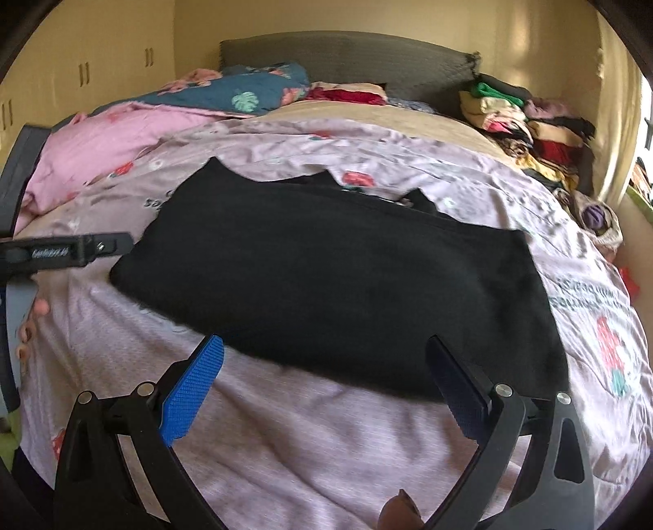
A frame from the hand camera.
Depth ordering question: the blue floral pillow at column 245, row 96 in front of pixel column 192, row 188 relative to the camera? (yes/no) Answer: no
